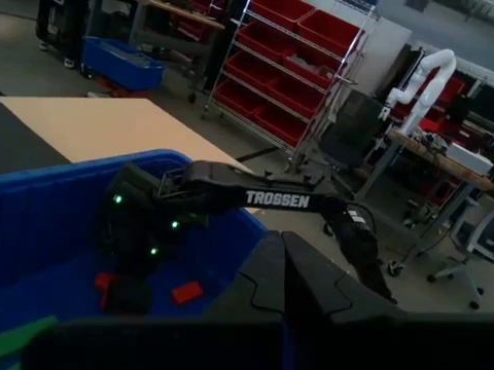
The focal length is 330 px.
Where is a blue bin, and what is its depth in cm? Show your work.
Position in the image: (117, 62)
Opposite edges: (83, 45), (160, 83)
Size in the image = √((160 − 83)² + (83 − 45)²) = 86 px
True size ≈ 69.6 cm
Distance = focal length × true size ÷ size in the image = 330 × 69.6 ÷ 86 = 267.1 cm
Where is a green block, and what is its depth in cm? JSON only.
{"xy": [5, 343], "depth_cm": 41.7}
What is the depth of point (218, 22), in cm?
369.0
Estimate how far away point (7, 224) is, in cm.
41.1
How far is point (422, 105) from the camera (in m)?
2.286
